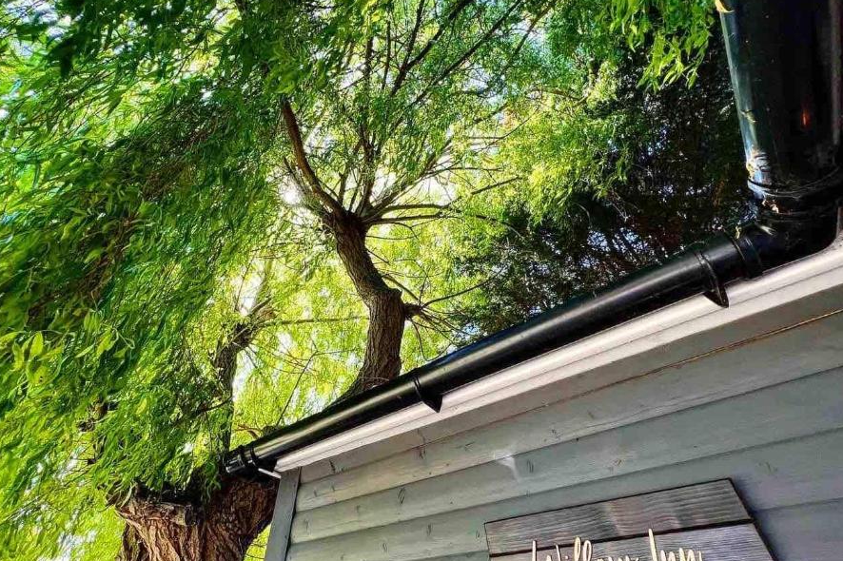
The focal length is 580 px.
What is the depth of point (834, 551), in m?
0.951
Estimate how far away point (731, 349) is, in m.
1.191
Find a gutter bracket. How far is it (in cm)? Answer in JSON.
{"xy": [713, 282], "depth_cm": 105.6}
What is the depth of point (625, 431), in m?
1.263
